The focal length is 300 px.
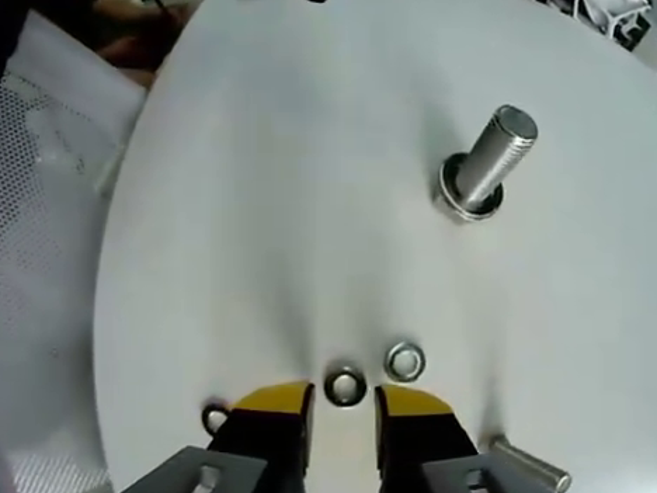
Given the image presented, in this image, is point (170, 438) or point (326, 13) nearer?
point (170, 438)

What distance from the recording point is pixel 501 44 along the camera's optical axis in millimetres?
200

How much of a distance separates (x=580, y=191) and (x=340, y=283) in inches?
7.02

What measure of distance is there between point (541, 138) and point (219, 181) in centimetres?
21.6

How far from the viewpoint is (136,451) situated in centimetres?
11.0

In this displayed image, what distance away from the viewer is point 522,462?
77 mm

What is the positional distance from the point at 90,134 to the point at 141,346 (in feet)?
0.536

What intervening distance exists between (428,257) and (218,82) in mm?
188

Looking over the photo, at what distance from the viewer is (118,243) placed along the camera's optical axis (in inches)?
5.86

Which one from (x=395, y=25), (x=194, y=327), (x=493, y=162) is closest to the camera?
(x=493, y=162)

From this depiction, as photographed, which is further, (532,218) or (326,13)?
(326,13)

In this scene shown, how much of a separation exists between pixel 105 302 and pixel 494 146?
0.690ft

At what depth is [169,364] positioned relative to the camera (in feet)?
0.415

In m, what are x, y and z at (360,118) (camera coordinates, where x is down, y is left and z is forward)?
(-0.077, -0.019, 0.167)

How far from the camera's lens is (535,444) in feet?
0.340

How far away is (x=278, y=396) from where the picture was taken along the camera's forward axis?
3.54 inches

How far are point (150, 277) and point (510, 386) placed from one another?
196mm

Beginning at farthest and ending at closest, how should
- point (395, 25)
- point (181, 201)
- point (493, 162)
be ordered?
1. point (395, 25)
2. point (181, 201)
3. point (493, 162)

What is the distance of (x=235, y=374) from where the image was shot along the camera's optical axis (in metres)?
0.125

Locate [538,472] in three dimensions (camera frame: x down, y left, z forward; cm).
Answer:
(8.4, -7.8, 6.5)

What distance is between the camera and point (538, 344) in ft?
0.399

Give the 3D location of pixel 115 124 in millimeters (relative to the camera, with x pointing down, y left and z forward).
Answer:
(-98, 168, 177)

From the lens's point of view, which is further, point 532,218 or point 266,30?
point 266,30
